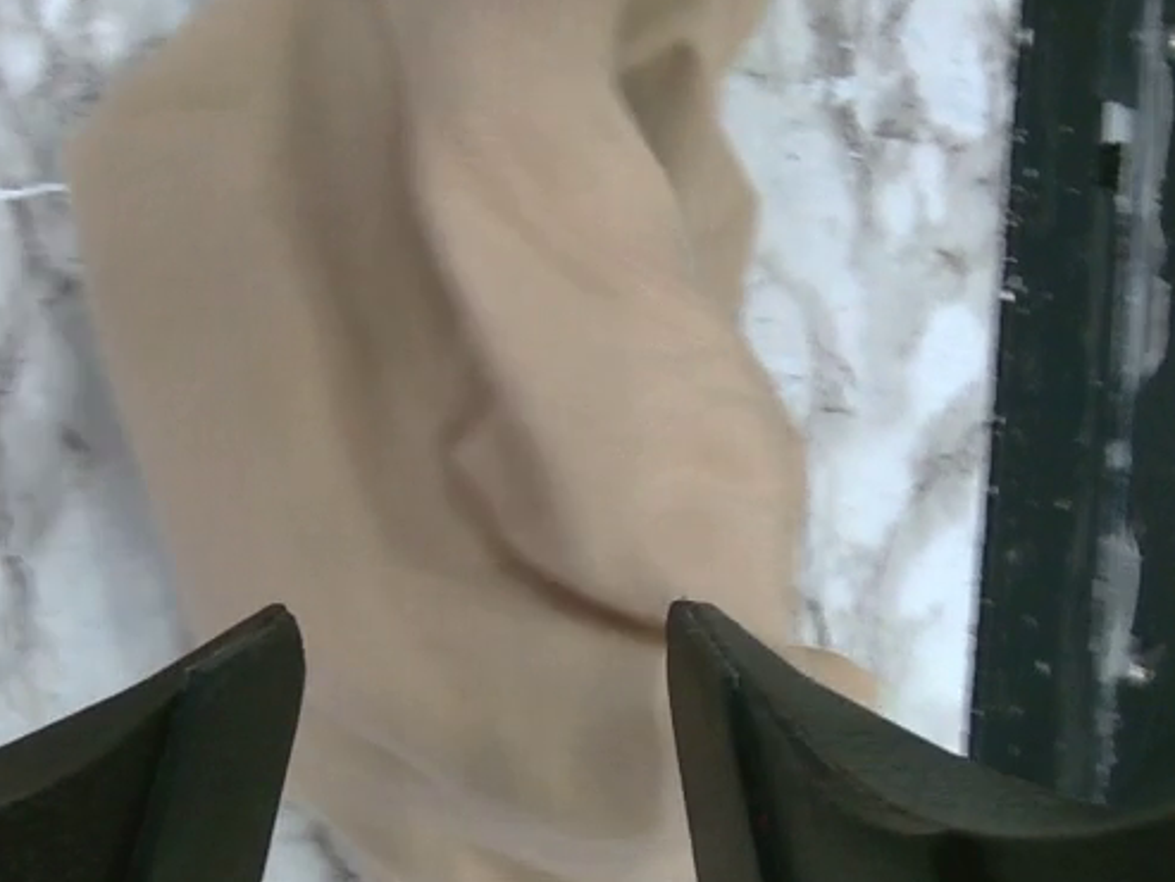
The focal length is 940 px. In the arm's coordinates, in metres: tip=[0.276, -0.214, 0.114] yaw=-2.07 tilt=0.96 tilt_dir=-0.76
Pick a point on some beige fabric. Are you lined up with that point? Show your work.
Beige fabric: at (415, 208)
Going straight down, the gripper lands at: (431, 610)
Error right in the image ≈ -0.005 m
Error up in the image ≈ 0.075 m
Image right, in the arm's axes = (cos(yaw), sin(yaw)) = (cos(-2.07), sin(-2.07)) = (-0.479, -0.878)
Image up, in the arm's axes = (-sin(yaw), cos(yaw)) = (0.878, -0.479)
Move = error right × image right + error up × image up = -0.005 × (-0.479, -0.878) + 0.075 × (0.878, -0.479) = (0.068, -0.032) m
New position = tip + move = (0.276, -0.214) + (0.068, -0.032) = (0.344, -0.246) m
Distance to move = √(0.068² + (-0.032)²) = 0.075 m
Lined up (within 0.02 m)? 0.075 ≥ 0.02, so no
